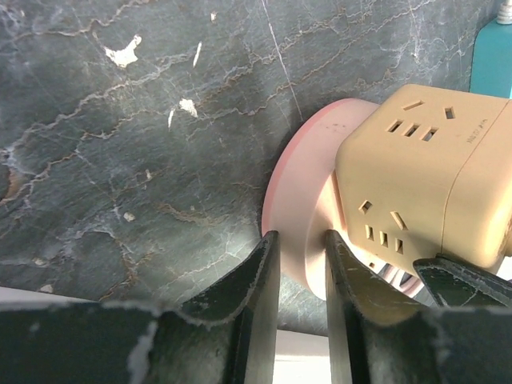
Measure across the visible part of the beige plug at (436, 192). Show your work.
Real size ≈ 6.2 cm
Edges: (426, 257), (453, 91)
Size in the image = √((453 − 426)² + (257 − 91)²) = 168 px
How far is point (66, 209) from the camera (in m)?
0.102
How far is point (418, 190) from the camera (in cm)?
11.0
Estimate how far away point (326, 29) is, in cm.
14.6
